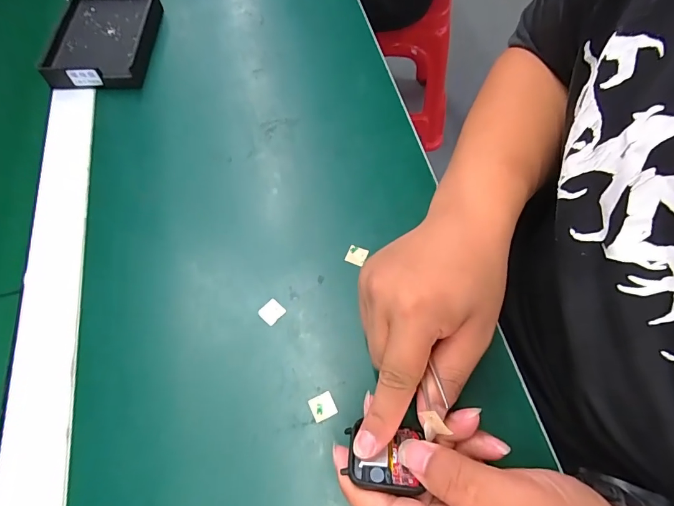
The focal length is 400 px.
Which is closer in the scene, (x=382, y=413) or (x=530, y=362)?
(x=382, y=413)

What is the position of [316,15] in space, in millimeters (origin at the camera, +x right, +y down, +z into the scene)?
(-24, -283, 482)

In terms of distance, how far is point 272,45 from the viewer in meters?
0.45

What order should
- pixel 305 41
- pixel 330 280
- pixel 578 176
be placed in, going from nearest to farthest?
pixel 578 176 → pixel 330 280 → pixel 305 41

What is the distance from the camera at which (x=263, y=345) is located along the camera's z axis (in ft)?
0.95

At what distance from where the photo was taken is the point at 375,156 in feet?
1.25

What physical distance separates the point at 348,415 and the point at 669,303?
20.8cm

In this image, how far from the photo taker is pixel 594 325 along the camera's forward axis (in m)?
0.27

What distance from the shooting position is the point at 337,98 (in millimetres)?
421

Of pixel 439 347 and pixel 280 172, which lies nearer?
pixel 439 347

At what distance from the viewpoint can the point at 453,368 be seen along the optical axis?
8.69 inches

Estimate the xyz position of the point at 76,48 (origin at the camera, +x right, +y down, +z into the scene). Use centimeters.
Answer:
(-26.6, -20.9, 42.7)

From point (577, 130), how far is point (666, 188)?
2.61 inches

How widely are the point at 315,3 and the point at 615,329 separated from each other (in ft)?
1.56

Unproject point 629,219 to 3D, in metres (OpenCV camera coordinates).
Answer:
(0.173, -0.020, 0.230)

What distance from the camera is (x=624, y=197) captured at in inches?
8.99

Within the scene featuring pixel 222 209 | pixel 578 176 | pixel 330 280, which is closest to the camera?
pixel 578 176

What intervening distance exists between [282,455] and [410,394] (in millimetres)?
100

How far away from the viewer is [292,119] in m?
0.40

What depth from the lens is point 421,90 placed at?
143.7 cm

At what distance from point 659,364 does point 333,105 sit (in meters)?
0.35

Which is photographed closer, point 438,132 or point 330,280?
point 330,280

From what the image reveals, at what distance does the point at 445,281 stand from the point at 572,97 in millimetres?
179
